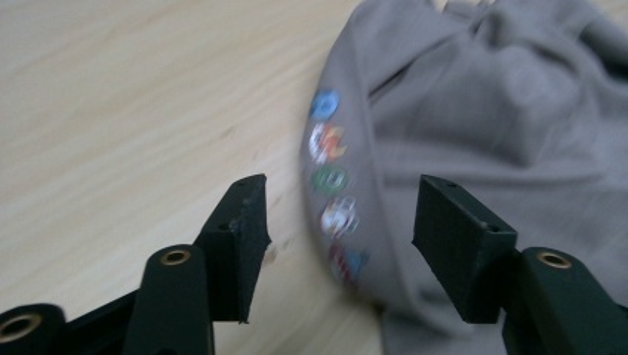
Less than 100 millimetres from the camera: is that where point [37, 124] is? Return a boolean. false
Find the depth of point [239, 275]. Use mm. 69
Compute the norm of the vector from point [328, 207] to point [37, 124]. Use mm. 193
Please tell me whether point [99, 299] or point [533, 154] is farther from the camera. point [533, 154]
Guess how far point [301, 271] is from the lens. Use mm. 158
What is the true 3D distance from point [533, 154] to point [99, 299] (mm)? 242
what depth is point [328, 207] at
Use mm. 157
